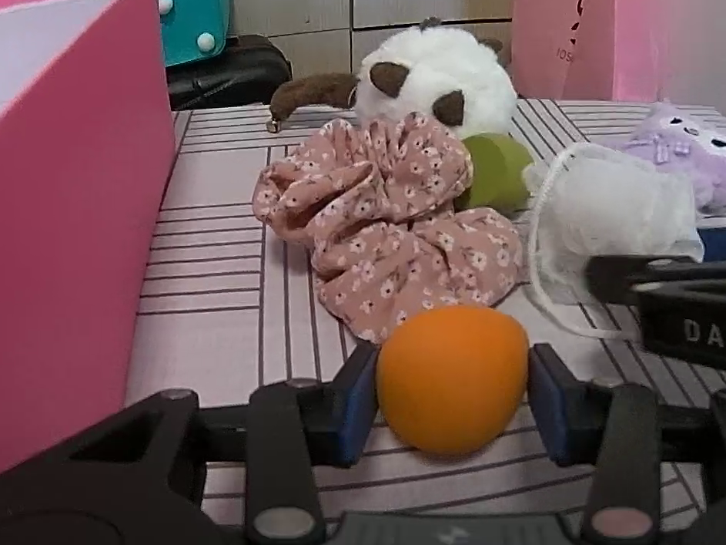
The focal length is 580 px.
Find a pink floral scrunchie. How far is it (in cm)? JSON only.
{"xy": [390, 225], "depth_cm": 21.2}
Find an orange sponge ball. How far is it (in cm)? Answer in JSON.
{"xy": [453, 379], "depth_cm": 13.5}
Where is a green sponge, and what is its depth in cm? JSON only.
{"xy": [498, 183], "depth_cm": 25.6}
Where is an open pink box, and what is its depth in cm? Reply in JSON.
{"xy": [13, 225], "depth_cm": 10.1}
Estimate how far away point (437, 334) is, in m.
0.141
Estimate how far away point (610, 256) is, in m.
0.202
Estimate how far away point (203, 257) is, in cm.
23.6
